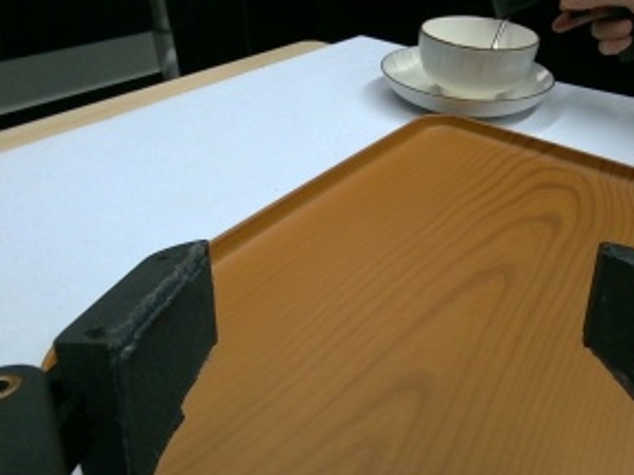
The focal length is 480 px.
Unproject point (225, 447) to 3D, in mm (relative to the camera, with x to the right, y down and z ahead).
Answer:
(-36, 85, 196)

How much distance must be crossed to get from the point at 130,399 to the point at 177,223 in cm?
27.4

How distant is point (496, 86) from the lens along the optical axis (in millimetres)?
437

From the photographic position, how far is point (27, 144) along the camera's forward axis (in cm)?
42.4

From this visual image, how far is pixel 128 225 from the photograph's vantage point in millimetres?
327

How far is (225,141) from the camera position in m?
0.42

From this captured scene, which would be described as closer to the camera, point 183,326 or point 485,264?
point 183,326

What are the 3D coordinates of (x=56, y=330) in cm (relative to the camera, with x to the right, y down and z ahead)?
(-13.0, 4.7, 25.1)

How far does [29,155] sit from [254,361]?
11.68 inches

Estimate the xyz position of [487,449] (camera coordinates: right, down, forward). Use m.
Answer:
(0.070, 0.087, 0.189)

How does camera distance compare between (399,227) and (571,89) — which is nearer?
(399,227)

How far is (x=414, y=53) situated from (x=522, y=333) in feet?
1.28

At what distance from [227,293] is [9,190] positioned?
0.682 ft

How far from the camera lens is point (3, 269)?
0.29m

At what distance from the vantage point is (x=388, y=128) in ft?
1.46

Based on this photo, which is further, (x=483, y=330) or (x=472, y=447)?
(x=483, y=330)

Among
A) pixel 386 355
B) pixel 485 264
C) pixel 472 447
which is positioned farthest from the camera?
pixel 485 264

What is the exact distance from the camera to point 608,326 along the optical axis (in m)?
0.09

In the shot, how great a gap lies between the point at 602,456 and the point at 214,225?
0.825ft

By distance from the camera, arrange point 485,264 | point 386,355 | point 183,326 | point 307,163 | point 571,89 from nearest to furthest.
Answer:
point 183,326 < point 386,355 < point 485,264 < point 307,163 < point 571,89

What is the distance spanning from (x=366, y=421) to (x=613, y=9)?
42.9cm

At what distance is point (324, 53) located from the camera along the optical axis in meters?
0.63

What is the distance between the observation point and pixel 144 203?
0.35 meters
